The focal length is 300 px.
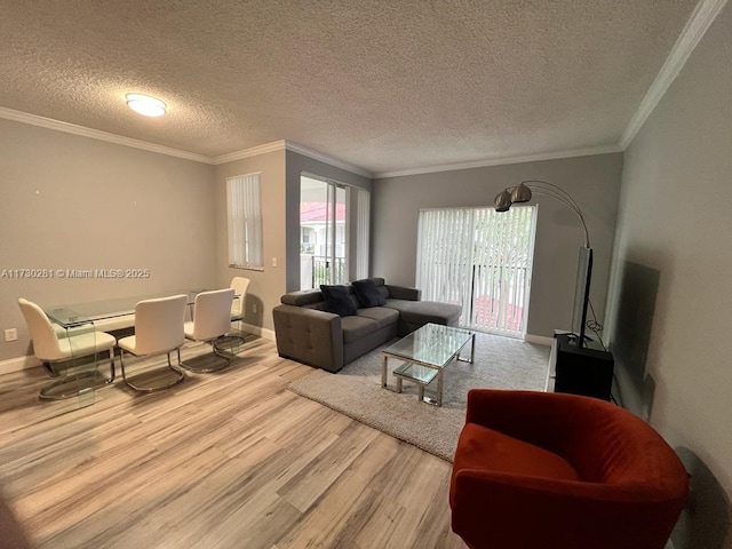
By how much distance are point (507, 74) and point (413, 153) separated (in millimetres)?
2079

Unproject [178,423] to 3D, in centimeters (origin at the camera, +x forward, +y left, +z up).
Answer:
(226, 143, -114)

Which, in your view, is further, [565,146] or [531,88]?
[565,146]

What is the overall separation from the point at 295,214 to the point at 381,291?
1781mm

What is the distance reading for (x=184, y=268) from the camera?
4398 millimetres

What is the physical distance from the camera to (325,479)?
1.77 m

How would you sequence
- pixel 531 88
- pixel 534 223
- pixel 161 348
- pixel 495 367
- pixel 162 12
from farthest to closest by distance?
pixel 534 223
pixel 495 367
pixel 161 348
pixel 531 88
pixel 162 12

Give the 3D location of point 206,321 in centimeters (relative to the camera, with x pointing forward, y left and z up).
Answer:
(311, 167, -50)

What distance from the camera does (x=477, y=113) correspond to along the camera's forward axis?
9.15 feet

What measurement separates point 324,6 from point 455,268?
3.97 meters

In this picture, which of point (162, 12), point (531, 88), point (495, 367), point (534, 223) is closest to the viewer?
point (162, 12)

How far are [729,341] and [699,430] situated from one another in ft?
1.41

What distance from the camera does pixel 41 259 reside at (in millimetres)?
3170

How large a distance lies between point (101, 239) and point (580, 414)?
4.88 metres

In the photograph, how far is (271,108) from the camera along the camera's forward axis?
2754 mm

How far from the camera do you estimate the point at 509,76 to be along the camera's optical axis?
2.15 m

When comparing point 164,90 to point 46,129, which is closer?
point 164,90

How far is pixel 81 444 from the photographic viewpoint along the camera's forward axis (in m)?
2.01

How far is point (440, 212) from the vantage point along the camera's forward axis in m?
4.93

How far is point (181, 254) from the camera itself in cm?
434

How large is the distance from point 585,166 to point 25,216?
6423 millimetres

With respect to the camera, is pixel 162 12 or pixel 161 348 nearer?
pixel 162 12

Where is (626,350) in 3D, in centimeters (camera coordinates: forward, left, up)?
(246, -216, -63)
